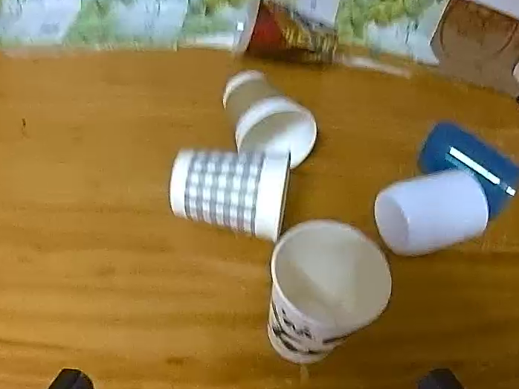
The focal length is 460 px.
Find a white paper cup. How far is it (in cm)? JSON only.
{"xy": [239, 192], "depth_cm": 32.6}
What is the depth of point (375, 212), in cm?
38.6
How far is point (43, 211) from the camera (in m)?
0.361
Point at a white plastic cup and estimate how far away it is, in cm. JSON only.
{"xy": [421, 215], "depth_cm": 34.8}
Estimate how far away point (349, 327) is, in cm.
25.2
